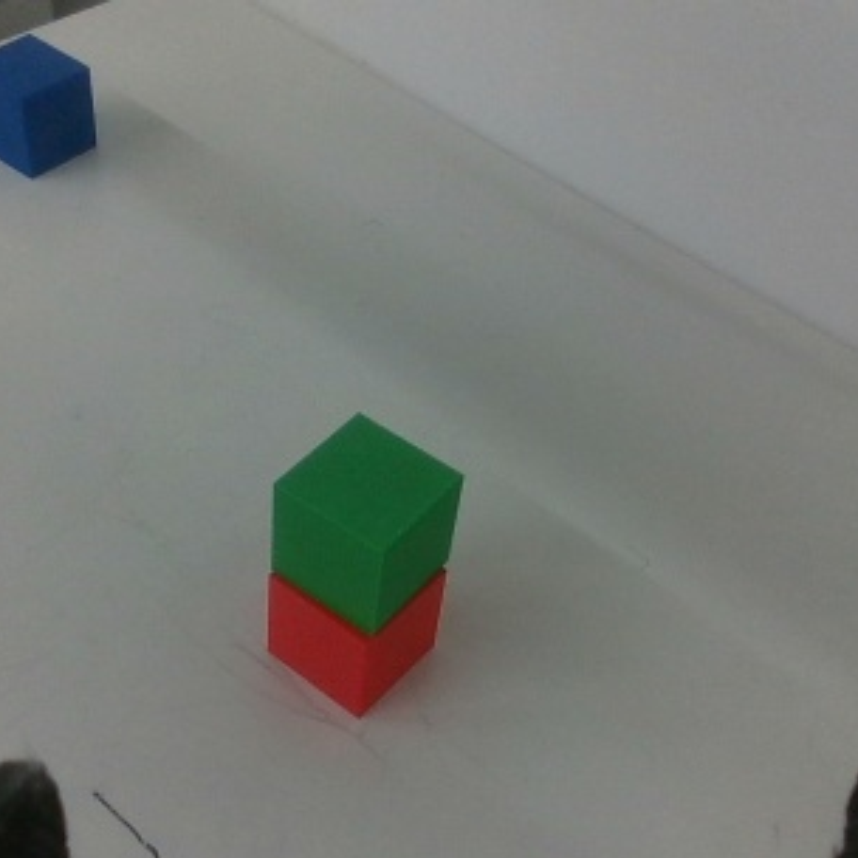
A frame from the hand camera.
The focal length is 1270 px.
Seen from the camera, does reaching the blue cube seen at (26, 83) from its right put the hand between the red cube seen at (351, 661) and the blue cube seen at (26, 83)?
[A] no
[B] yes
B
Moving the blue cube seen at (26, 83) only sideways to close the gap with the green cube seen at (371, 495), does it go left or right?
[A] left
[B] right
B
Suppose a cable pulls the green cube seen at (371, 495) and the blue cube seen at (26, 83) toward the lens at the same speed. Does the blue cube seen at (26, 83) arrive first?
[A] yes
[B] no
B
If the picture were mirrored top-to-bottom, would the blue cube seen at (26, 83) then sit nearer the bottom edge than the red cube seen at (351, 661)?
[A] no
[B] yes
B
